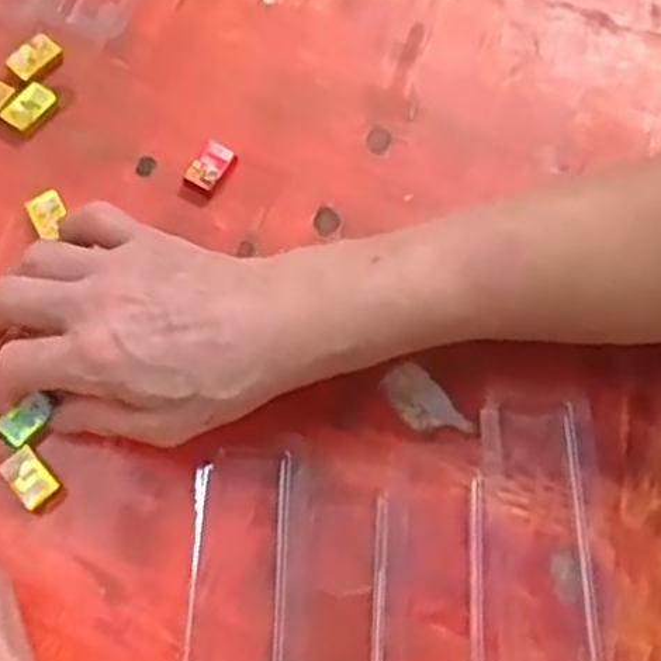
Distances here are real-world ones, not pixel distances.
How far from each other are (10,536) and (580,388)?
0.839 ft

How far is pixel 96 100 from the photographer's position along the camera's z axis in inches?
18.17

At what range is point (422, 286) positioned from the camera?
1.152 feet

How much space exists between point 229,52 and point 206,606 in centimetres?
27.8

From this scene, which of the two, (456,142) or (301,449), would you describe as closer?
(301,449)

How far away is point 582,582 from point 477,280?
136mm

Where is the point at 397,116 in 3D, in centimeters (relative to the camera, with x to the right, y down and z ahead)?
(3.4, -10.8, 46.1)

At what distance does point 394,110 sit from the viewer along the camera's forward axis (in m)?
0.46

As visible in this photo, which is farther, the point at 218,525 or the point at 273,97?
the point at 273,97

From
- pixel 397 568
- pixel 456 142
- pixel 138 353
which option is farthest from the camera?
pixel 456 142

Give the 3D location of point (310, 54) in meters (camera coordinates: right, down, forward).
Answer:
(-0.011, -0.144, 0.472)

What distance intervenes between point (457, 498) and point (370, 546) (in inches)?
1.69

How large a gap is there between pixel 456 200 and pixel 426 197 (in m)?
0.01

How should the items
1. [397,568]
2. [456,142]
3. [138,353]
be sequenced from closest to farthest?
[138,353], [397,568], [456,142]

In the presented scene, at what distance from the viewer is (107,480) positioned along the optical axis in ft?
1.29

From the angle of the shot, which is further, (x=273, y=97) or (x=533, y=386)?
(x=273, y=97)

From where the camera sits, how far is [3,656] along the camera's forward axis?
1.012ft

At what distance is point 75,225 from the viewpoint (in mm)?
378

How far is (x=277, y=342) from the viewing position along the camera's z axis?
0.35 m

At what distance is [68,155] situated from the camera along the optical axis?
448 millimetres

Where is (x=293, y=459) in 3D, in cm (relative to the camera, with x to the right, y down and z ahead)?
(-1.6, 5.5, 38.9)

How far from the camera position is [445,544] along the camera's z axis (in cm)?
38.6

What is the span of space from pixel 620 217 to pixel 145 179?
8.78 inches
